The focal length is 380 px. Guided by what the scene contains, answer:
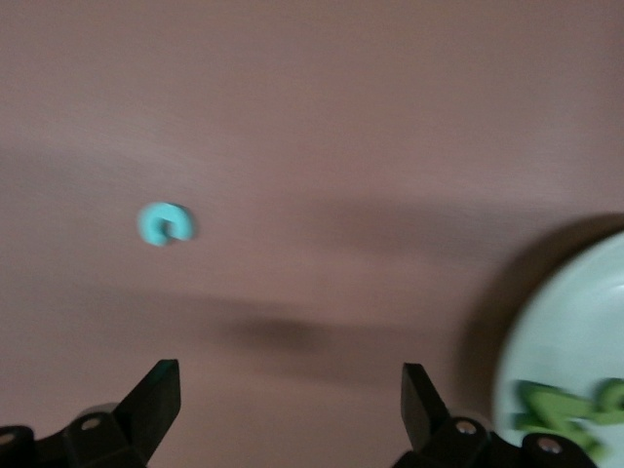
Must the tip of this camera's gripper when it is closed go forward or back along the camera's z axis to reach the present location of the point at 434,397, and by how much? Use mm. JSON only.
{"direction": "back", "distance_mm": 43}

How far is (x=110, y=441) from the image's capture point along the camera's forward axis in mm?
98

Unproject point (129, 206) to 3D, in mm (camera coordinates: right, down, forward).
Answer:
(-105, -18, 213)

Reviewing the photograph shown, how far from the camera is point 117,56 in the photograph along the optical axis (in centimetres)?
20.4

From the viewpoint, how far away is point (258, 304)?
220 mm

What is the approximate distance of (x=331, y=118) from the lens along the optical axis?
21.0 cm

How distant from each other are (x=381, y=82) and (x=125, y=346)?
8.35 inches

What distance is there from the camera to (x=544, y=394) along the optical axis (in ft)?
0.697

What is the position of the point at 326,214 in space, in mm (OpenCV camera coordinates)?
(6, -14, 216)

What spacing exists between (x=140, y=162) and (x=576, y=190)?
0.249 meters

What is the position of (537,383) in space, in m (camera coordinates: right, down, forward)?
(0.132, 0.086, 0.222)

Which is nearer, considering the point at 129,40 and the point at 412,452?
the point at 412,452

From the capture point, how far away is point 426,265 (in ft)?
0.720

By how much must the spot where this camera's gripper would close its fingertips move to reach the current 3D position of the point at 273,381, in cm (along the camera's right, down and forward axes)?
(-1.5, 2.4, 6.1)

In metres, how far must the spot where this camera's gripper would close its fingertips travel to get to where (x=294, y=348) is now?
0.059

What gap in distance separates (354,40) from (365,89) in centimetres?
2.7

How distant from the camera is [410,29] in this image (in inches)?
8.11

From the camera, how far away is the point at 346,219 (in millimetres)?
216

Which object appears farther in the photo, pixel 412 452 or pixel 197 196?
pixel 197 196

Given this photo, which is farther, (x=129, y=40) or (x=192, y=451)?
(x=192, y=451)

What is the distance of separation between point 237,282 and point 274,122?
93 millimetres

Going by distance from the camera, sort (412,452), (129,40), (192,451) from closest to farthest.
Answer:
(412,452)
(129,40)
(192,451)

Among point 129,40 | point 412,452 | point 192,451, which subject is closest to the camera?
point 412,452

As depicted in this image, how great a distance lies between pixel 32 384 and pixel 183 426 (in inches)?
3.65

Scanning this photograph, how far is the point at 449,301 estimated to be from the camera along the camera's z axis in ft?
0.728

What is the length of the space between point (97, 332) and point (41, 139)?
11.4cm

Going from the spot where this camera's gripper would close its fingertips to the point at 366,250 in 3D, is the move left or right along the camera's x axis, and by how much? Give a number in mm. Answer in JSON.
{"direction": "right", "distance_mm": 40}
